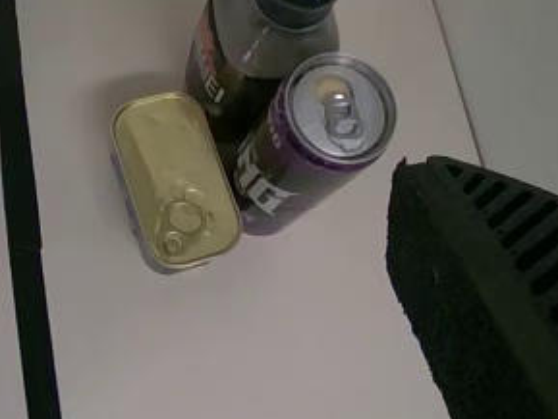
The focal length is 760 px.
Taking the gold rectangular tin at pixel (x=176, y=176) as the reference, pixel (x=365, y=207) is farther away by 8cm.
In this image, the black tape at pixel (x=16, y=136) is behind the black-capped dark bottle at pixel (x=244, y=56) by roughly 8cm.
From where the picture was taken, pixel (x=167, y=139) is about 43cm away.
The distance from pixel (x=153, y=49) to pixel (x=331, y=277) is 19cm.
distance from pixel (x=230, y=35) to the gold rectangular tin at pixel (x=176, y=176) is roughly 9cm
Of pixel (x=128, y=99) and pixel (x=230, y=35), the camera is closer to pixel (x=230, y=35).
